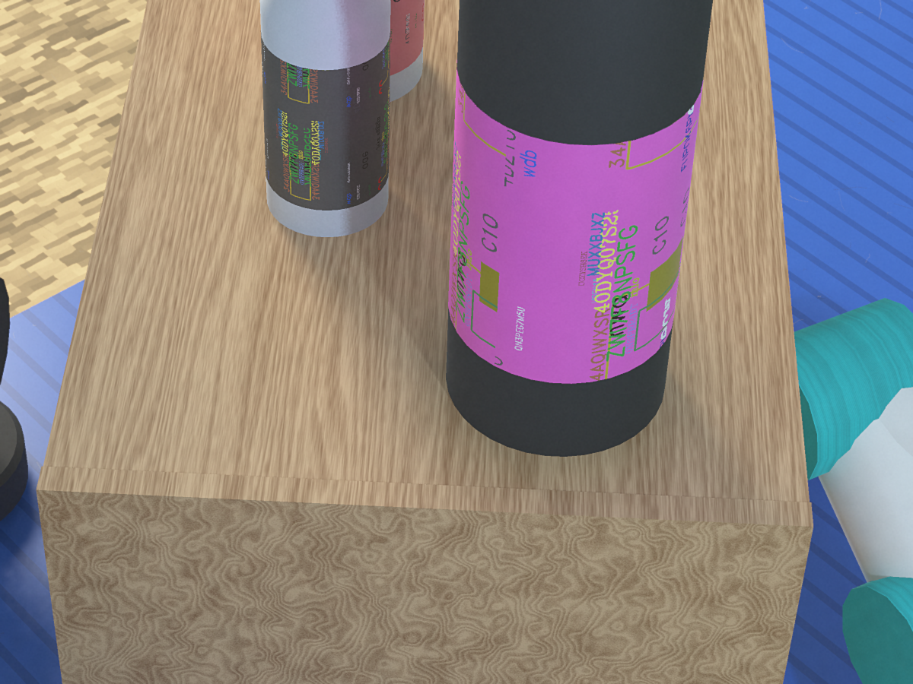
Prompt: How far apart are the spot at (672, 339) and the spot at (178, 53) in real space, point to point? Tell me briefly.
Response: 28.6 centimetres

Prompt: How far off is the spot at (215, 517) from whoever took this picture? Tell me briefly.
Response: The camera is 91.9 centimetres from the spot at (215, 517).

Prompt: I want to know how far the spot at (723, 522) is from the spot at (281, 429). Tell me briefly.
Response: I get 17.5 centimetres.

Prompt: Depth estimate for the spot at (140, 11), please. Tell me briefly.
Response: It's about 314.8 centimetres away.

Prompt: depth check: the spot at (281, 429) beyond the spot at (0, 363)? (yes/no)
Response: No.

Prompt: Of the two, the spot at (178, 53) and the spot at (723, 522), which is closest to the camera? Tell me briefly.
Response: Closer: the spot at (723, 522)

